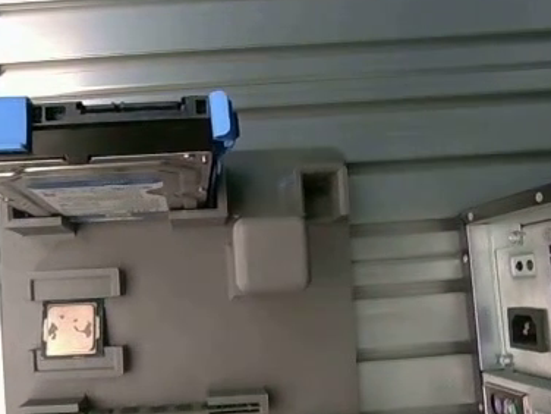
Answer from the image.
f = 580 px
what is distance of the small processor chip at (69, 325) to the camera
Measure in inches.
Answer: approx. 13.8 inches
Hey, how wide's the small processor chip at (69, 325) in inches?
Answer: approx. 1.4 inches
